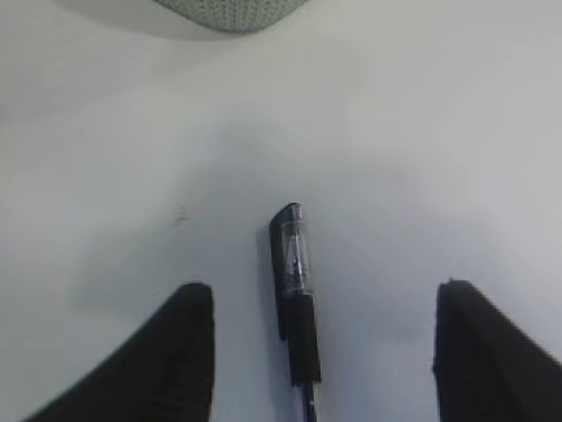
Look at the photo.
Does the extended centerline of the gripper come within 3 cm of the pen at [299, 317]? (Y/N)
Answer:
N.
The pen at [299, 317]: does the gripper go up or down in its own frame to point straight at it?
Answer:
Down.
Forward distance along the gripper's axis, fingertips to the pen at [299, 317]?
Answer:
About 92 mm.
